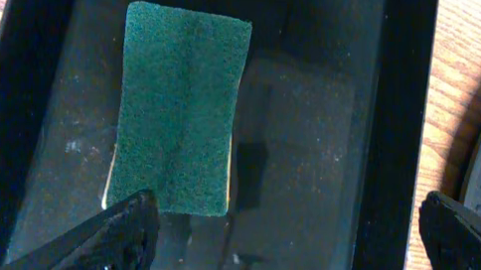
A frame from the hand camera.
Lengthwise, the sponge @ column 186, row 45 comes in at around 0.09 m.
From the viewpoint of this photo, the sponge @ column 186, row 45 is 0.14 m away.
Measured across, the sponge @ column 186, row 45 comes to 0.05 m.
